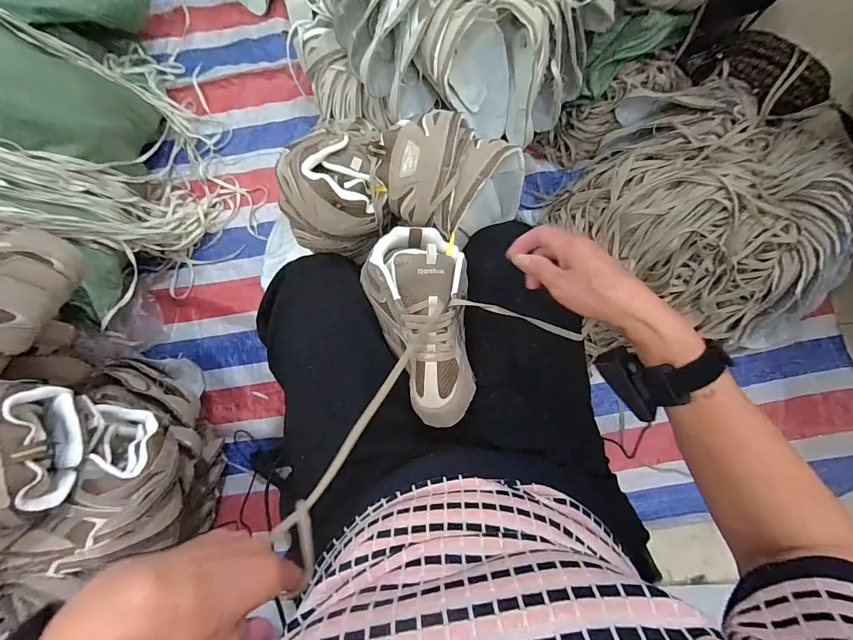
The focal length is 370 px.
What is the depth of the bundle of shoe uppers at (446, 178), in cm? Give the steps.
Edge pixels: (386, 176), (524, 176)
True span ≈ 18.5 cm
Span in the image = 524 - 386 = 138 px
Depth = focal length × true span / span in the image = 370 × 18.5 / 138 = 49.6 cm
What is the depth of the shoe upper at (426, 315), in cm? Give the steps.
Edge pixels: (412, 227), (427, 425)
True span ≈ 23.4 cm
Span in the image = √((427 - 412)² + (425 - 227)²) = 199 px
Depth = focal length × true span / span in the image = 370 × 23.4 / 199 = 43.5 cm
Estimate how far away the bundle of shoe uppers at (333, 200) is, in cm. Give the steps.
Edge pixels: (356, 120), (357, 262)
True span ≈ 18.5 cm
Span in the image = √((357 - 356)² + (262 - 120)²) = 142 px
Depth = focal length × true span / span in the image = 370 × 18.5 / 142 = 48.2 cm
